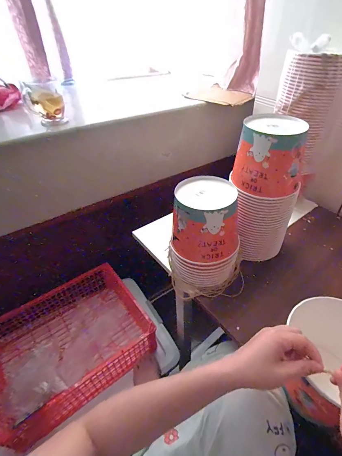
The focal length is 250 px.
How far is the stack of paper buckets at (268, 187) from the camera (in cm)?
59.8
